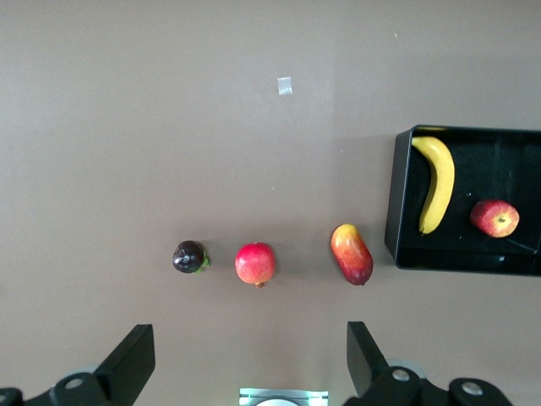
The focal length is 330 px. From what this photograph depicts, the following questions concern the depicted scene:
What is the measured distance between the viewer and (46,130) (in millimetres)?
636

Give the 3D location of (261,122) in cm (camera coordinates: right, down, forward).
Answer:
(-2.2, -15.8, 61.4)

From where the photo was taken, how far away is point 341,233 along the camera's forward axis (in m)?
0.615

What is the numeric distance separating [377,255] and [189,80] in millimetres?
493

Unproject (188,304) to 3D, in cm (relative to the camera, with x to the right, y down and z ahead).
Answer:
(-18.0, 20.6, 69.0)

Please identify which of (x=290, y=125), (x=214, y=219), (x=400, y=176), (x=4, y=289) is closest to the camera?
(x=400, y=176)

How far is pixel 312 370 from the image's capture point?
708 mm

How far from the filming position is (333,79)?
59.5 centimetres

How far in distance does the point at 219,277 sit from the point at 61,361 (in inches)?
16.65

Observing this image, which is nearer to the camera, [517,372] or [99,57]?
[99,57]

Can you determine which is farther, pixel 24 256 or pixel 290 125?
pixel 24 256

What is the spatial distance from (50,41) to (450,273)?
890 millimetres

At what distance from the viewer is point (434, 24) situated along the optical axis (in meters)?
0.571

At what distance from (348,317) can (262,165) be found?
0.361 meters

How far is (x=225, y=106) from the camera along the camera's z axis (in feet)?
2.006

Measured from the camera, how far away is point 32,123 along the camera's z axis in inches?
24.98

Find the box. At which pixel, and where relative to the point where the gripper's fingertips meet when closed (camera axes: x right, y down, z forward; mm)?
(396,203), offset (230, -68, 420)

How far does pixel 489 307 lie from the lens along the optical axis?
663mm
